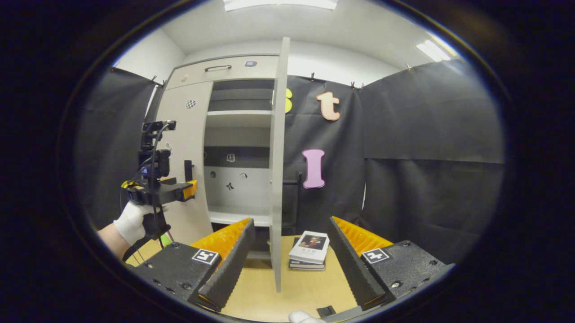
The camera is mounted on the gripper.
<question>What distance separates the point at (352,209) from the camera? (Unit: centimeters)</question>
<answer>107.7</answer>
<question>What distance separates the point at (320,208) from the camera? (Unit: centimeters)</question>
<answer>105.5</answer>
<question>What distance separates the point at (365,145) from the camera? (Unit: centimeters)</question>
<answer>104.6</answer>
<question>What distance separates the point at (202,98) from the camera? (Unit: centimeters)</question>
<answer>40.2</answer>
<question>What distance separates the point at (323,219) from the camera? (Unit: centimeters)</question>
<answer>106.3</answer>
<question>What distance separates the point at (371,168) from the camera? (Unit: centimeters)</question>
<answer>100.0</answer>
